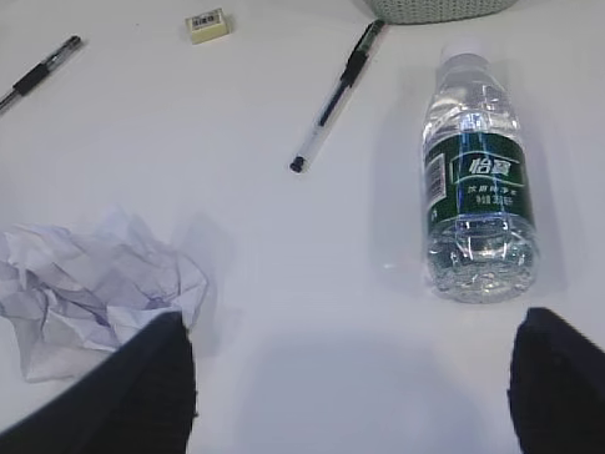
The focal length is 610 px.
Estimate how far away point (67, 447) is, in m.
0.07
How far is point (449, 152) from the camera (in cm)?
34.9
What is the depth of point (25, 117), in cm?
49.7
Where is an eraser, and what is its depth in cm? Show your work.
Pixel: (206, 25)
Edge pixels: (189, 32), (228, 19)
Size in pixels = sqrt((228 - 189)**2 + (32 - 19)**2) = 41 px
Actual size ~ 3.4 cm
Distance from the camera = focal length * actual size / size in pixels = 610 * 3.4 / 41 = 50.6 cm
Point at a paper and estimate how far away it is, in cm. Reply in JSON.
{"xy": [71, 286], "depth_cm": 32.5}
